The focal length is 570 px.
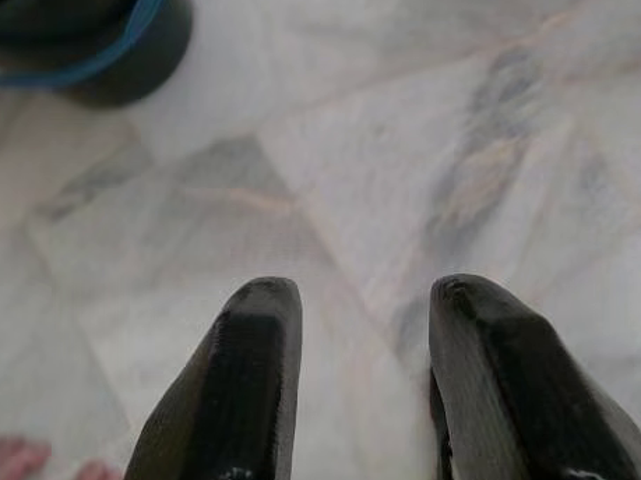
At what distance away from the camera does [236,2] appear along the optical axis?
29.37 inches

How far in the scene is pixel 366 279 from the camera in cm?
66.8

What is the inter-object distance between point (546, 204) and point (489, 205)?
6.3 cm

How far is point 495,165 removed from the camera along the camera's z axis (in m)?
0.66

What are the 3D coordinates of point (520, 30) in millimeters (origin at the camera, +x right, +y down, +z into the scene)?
(239, -251, 678)

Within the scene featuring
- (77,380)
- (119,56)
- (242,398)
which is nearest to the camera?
(242,398)

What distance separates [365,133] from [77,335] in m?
0.45

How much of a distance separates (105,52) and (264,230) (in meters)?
0.26

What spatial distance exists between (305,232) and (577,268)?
1.032 ft

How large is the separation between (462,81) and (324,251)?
263mm

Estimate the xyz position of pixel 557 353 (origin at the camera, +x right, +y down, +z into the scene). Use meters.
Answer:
(0.029, 0.014, 0.067)

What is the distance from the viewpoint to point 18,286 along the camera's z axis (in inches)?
30.38

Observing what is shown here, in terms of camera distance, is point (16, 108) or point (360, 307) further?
point (16, 108)

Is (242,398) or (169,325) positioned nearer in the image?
(242,398)

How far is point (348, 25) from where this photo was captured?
2.346ft

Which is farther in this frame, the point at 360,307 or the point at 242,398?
the point at 360,307

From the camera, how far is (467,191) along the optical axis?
66.1cm

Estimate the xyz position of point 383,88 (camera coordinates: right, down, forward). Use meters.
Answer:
(0.077, -0.185, 0.696)

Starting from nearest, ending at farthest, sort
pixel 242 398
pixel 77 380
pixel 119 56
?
pixel 242 398 < pixel 119 56 < pixel 77 380

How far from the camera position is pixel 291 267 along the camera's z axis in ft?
2.25

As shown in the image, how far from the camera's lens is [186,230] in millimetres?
719

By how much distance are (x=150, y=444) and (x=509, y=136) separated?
2.169ft

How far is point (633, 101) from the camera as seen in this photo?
64.5cm
